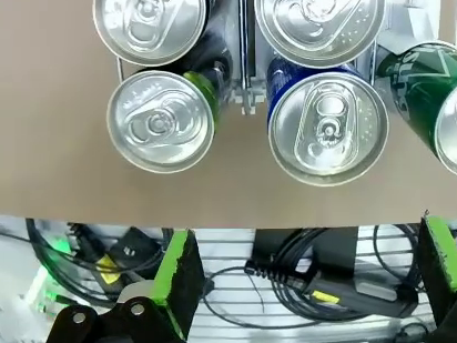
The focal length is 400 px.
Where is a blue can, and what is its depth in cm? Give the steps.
Pixel: (328, 122)
Edges: (268, 122), (387, 122)
Apparent size = 387 - 268 = 119 px
Real size ≈ 5.0 cm
Depth = focal length * real size / apparent size = 400 * 5.0 / 119 = 16.8 cm
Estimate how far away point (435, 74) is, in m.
0.184
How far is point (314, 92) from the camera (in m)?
0.160
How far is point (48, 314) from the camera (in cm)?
49.8
